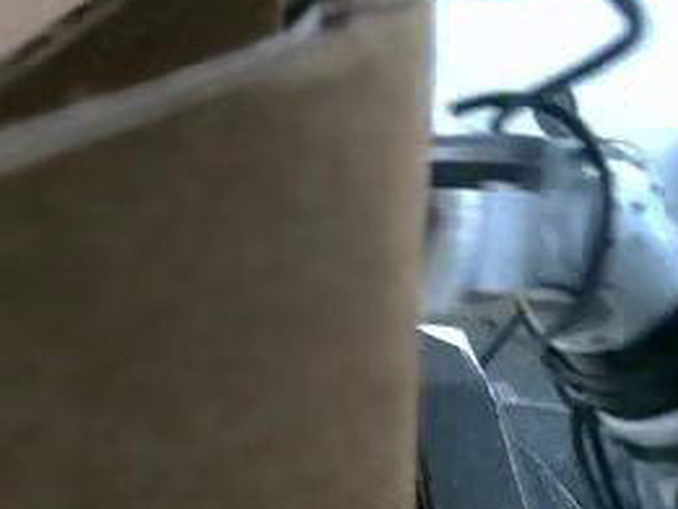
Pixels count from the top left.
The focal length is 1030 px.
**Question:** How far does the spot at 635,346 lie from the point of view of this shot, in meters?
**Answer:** Somewhere near 0.370 m.

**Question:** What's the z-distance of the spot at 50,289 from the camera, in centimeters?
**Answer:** Approximately 6.8 cm.

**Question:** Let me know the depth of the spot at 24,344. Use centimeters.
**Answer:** Its depth is about 6.8 cm.

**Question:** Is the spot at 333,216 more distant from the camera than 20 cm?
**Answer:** No.

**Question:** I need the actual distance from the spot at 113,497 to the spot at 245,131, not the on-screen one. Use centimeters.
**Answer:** Approximately 2.8 cm.

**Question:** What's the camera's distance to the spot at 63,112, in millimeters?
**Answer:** The spot at 63,112 sits about 69 mm away.

